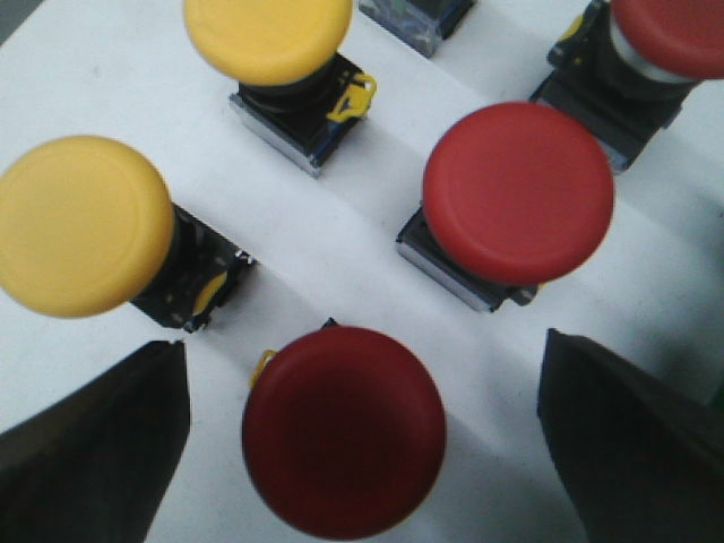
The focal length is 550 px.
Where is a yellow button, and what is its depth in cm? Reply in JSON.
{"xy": [86, 208], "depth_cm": 11.2}
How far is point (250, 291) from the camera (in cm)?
18.4
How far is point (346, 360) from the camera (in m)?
0.10
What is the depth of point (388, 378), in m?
0.10
